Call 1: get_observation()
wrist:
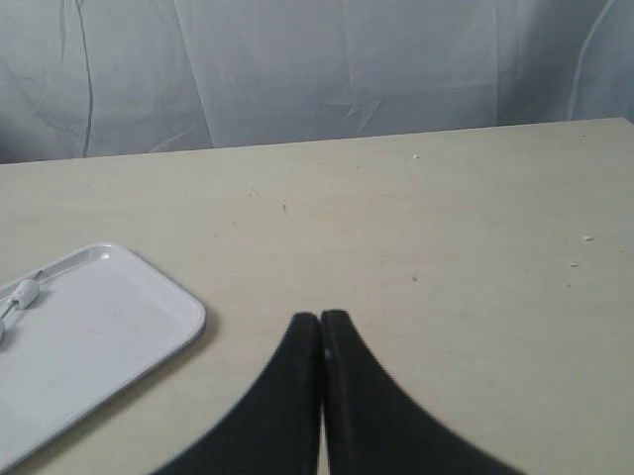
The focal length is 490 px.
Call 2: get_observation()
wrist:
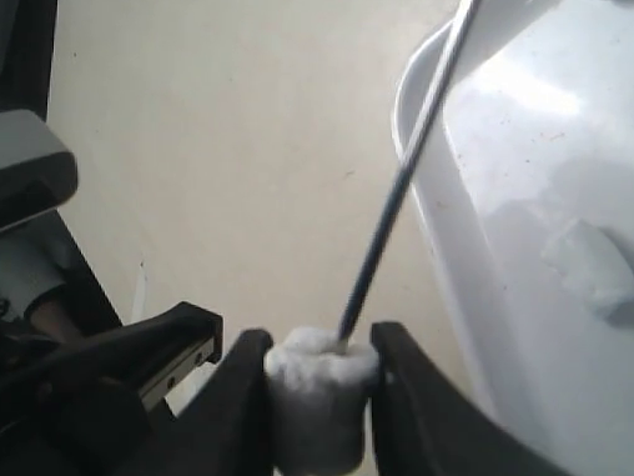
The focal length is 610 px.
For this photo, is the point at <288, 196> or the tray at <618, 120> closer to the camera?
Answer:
tray at <618, 120>
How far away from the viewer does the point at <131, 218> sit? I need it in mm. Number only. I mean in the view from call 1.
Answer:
537
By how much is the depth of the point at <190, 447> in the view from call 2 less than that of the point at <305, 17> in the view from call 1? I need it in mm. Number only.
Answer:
598
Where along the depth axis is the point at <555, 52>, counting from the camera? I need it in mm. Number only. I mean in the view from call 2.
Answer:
190
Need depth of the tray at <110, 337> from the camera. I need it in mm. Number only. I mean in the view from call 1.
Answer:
383
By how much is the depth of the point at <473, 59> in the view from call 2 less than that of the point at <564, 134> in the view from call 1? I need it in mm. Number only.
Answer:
416
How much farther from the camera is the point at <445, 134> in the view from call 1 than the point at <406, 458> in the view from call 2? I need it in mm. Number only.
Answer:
574
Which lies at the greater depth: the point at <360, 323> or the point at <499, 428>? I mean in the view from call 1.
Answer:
point at <360, 323>
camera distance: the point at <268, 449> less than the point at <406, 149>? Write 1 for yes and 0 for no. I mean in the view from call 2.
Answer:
1
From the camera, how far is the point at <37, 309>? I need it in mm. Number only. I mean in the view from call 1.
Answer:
412
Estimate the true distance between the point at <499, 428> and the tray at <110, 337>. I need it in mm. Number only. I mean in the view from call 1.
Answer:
286
